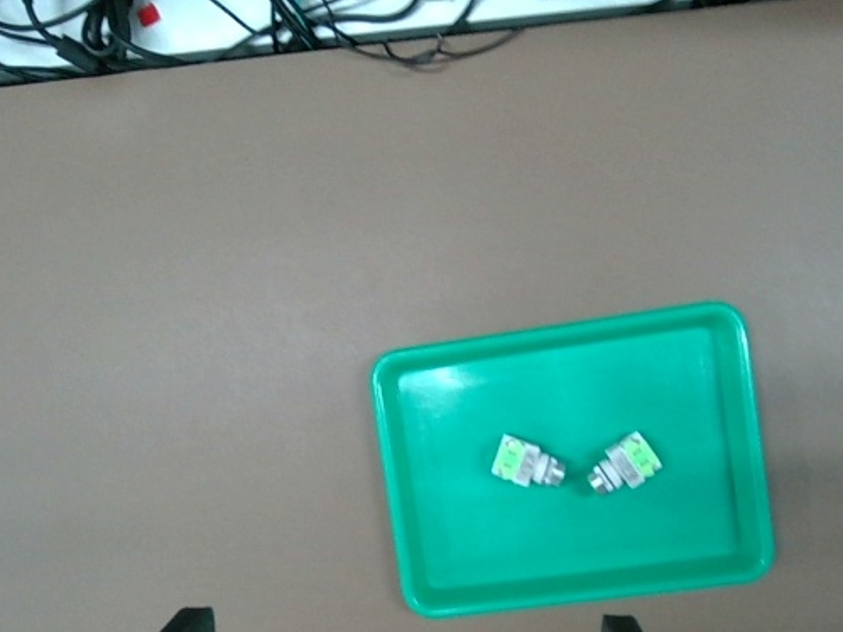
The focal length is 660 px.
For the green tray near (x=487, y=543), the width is 33.8 cm.
